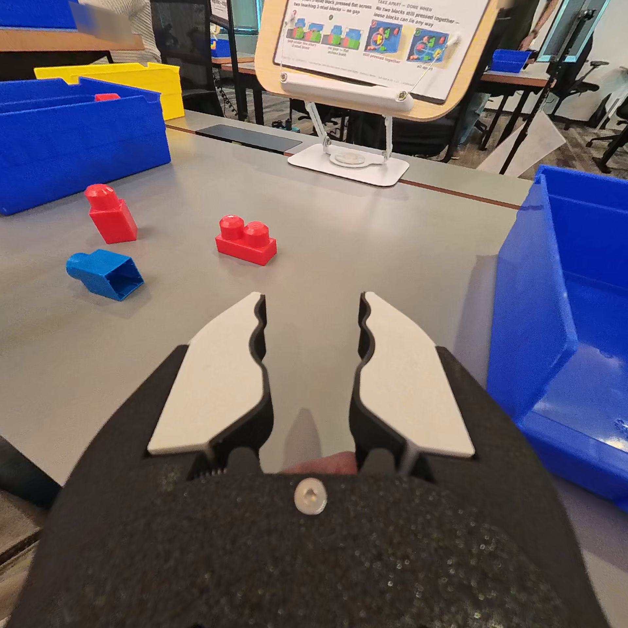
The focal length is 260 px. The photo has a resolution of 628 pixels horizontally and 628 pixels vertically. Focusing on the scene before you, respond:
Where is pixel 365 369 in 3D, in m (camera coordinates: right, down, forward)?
(0.016, 0.017, 0.082)

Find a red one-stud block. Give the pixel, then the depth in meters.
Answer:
(110, 219), 0.296 meters

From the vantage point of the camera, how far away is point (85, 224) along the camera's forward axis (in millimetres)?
342

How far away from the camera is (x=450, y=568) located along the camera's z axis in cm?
4.1

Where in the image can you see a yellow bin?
(136, 81)

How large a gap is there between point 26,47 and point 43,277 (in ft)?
2.243

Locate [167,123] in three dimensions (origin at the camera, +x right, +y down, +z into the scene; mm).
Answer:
(-378, -492, 681)

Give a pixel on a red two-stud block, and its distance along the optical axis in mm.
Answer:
(245, 240), 301 mm

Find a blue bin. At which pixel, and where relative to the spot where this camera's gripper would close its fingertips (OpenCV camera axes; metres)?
(85, 142), offset (-0.324, -0.234, 0.230)

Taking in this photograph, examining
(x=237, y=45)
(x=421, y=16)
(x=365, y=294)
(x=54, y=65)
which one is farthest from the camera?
(x=237, y=45)

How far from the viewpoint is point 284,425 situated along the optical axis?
18.2 centimetres

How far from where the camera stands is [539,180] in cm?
25.6

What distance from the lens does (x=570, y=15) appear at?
1152mm

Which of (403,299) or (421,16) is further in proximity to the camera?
(421,16)

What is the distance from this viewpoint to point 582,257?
12.08 inches

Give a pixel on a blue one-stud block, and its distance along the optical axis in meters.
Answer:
(103, 274), 0.230 meters

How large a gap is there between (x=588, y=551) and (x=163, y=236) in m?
0.450

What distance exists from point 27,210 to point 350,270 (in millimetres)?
441

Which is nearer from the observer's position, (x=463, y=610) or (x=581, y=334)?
(x=463, y=610)

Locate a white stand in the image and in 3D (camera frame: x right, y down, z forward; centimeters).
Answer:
(357,85), at (6.5, -34.4, 39.6)

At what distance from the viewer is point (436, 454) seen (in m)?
0.061

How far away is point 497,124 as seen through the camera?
394.4 centimetres

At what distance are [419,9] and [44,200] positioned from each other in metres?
0.572
